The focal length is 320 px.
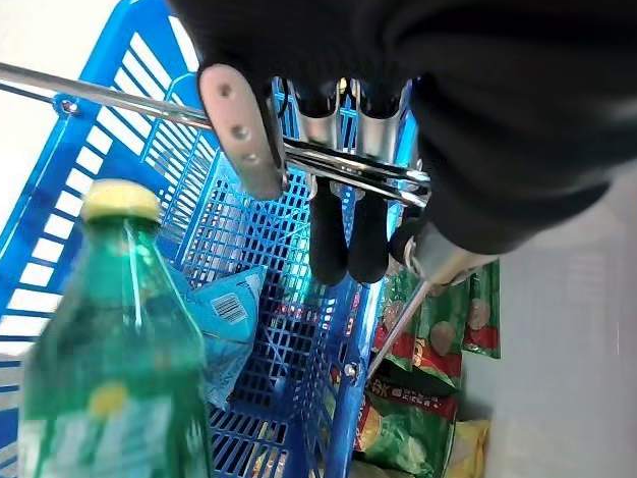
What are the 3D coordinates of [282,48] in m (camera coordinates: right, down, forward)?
(-0.007, -0.038, 0.067)

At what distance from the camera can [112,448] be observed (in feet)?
0.274

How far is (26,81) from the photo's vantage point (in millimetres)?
124

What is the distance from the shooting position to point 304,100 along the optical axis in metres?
0.114

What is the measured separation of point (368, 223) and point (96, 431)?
112 millimetres

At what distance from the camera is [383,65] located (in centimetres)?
6.5

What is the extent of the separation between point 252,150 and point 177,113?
1.98 inches

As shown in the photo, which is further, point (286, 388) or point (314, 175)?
point (286, 388)

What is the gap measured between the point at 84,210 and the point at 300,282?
355mm

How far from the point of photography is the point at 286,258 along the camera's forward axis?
1.527ft

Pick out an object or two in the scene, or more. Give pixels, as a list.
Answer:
- light blue packet (230,307)

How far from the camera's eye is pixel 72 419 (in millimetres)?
83

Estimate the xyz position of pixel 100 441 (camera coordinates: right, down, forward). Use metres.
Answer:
(-0.058, 0.054, 0.083)

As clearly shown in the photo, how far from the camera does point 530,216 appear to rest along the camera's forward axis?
6.4cm

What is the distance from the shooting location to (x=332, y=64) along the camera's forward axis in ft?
0.226

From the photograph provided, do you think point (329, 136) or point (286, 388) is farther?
point (286, 388)

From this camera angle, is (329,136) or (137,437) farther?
(329,136)

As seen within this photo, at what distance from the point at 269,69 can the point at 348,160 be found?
5.7cm
